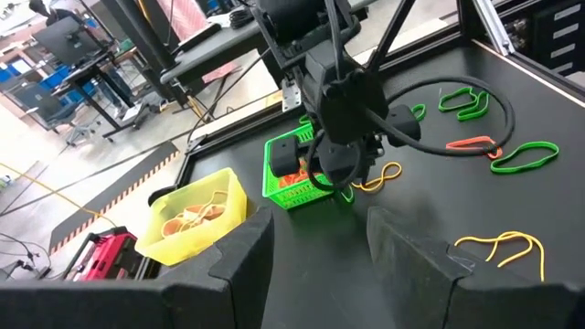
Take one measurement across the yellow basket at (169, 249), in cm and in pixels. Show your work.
Physical size: about 20.5 cm
Edges: (135, 246), (245, 195)
Size in pixels = sqrt((245 - 135)^2 + (246 - 195)^2) = 121 px
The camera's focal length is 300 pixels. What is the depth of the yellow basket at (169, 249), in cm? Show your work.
Depth = focal length * physical size / size in pixels = 300 * 20.5 / 121 = 50.8 cm
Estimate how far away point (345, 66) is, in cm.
23.4
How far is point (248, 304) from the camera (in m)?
0.071
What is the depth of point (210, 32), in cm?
119.1
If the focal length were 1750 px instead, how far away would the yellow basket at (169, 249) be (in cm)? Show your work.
Depth = focal length * physical size / size in pixels = 1750 * 20.5 / 121 = 296.5 cm
